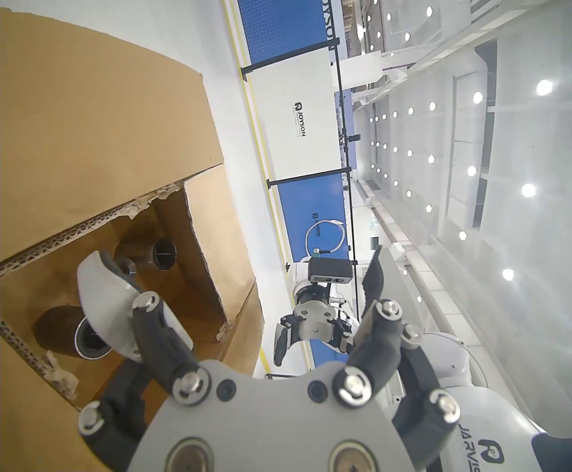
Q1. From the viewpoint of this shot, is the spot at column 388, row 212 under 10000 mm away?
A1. yes

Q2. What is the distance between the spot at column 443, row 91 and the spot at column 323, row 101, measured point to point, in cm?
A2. 398.1

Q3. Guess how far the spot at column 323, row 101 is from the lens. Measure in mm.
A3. 2423

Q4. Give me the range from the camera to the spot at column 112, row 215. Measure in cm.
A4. 15.4

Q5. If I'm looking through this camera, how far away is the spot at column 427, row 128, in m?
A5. 5.054

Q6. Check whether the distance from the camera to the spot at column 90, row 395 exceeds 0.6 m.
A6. no

